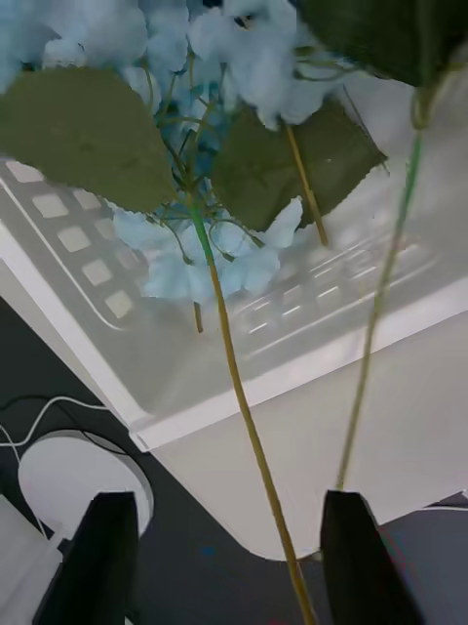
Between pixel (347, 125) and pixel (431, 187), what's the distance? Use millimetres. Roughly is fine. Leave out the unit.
72
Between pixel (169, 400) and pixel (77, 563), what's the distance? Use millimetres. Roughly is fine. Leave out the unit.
145
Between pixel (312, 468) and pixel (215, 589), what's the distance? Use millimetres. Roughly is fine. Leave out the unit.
1637
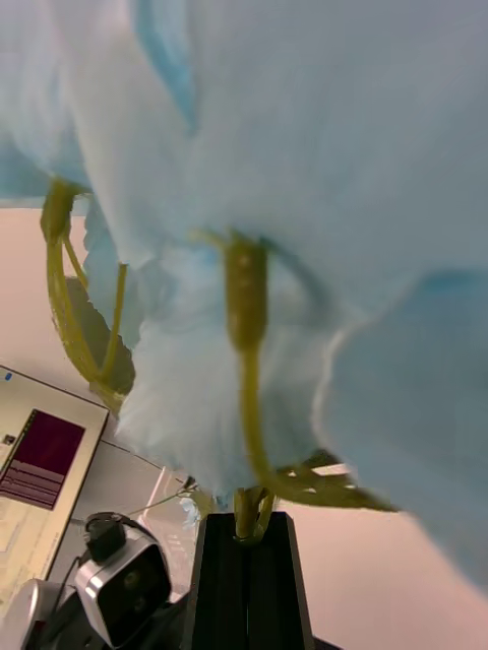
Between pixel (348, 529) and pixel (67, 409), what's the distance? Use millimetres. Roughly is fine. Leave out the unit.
1835
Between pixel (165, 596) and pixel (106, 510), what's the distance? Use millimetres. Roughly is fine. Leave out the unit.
2179
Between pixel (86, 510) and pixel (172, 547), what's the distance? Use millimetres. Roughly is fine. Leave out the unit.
1612
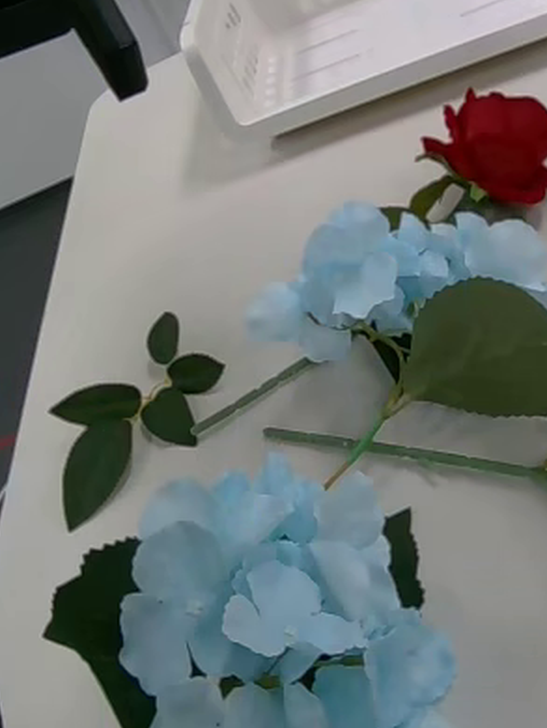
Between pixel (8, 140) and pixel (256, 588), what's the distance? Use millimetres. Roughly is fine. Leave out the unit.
2551
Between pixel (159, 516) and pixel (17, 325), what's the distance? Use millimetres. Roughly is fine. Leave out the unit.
2094
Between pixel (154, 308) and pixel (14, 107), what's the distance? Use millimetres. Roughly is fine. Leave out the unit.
2131
